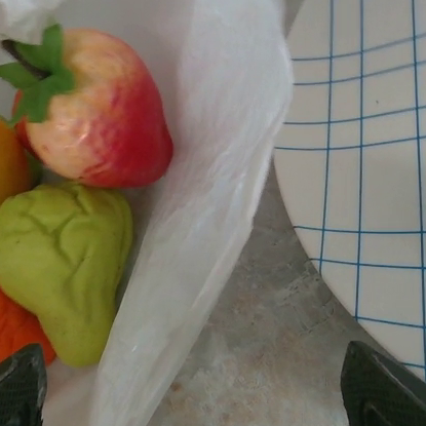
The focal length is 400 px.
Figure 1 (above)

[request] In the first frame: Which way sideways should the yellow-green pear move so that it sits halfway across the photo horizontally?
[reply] Right
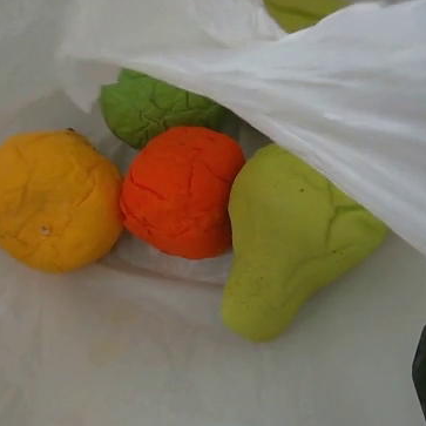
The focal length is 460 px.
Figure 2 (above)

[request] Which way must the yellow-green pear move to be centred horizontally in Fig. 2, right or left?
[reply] Left
